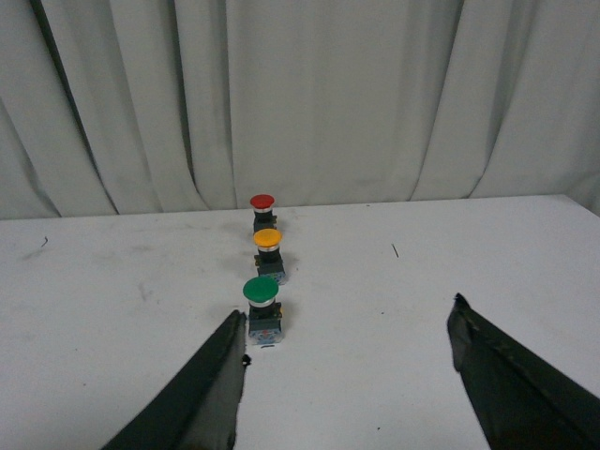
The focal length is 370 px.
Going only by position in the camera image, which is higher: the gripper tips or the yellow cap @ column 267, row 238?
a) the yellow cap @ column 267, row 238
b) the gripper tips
a)
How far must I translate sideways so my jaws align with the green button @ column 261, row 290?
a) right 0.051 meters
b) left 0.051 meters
b)
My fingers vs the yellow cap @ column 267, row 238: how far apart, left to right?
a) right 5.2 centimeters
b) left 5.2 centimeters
b)
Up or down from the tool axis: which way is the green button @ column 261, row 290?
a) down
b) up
a)
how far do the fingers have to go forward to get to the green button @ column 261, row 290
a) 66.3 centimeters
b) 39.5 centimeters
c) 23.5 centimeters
c)
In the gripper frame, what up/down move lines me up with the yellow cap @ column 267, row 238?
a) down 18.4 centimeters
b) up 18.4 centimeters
a)
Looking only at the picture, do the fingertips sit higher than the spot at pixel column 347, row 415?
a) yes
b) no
a)
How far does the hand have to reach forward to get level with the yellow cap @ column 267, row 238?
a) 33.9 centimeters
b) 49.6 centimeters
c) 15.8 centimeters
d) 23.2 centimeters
a)
